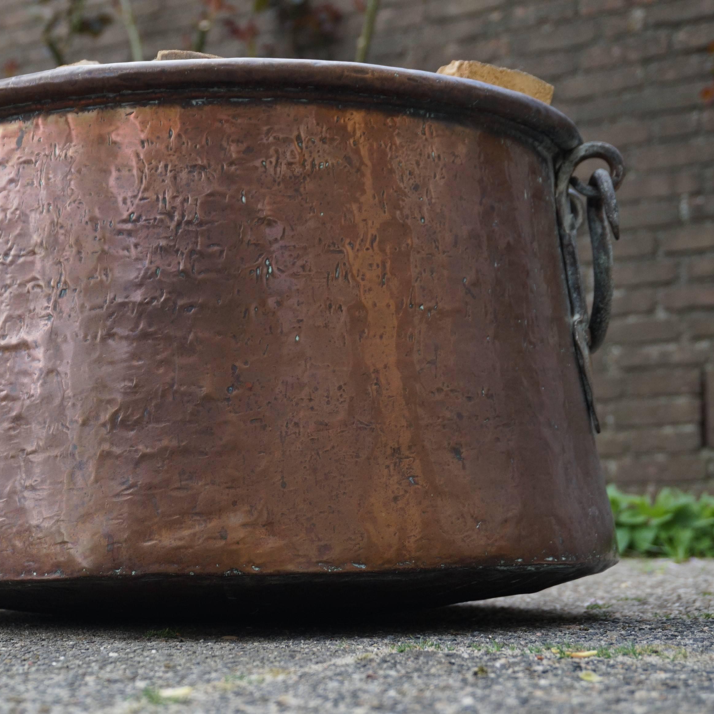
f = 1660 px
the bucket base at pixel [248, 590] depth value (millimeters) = 1136
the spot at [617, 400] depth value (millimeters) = 2231
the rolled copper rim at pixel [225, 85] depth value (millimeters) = 1164
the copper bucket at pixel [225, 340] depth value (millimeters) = 1139
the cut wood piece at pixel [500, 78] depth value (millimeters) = 1347
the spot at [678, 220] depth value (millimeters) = 2216
